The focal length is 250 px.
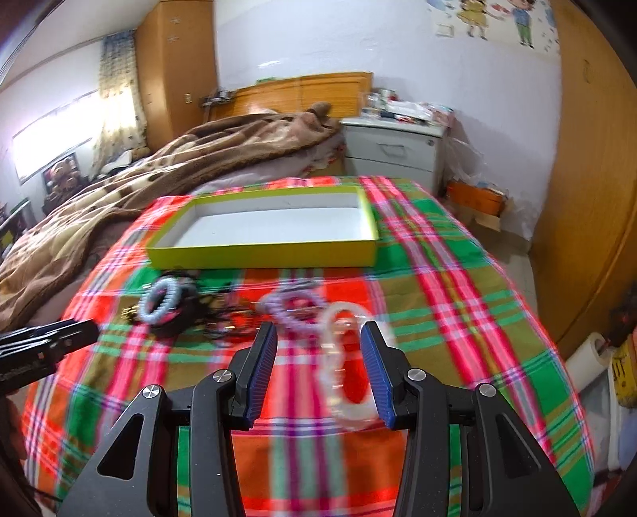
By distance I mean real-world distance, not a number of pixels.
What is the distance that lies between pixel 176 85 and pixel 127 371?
2206 millimetres

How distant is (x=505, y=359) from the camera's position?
149 mm

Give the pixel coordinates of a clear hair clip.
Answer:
(340, 358)

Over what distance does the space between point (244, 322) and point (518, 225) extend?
4.809ft

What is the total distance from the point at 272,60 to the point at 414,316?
1.936m

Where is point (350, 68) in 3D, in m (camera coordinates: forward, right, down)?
(1.132, 0.193, -1.135)

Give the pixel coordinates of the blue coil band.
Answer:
(161, 302)

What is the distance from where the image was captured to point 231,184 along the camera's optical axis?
2.100 ft

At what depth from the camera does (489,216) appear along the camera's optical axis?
938 millimetres

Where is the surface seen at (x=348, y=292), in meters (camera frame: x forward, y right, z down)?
(0.227, 0.028, 0.032)

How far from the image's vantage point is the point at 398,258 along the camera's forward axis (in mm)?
262

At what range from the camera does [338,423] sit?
12.9 centimetres

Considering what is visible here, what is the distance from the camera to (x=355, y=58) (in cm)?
108.2

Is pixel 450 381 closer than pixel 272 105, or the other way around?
pixel 450 381

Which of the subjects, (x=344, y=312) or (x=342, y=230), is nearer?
(x=344, y=312)

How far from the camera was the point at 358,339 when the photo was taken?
0.186 m

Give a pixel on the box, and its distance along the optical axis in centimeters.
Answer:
[263, 255], 24.6 centimeters

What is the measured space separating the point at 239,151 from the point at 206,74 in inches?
66.91

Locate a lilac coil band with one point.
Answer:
[295, 308]

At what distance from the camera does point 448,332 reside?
181mm

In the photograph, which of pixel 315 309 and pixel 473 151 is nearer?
pixel 315 309
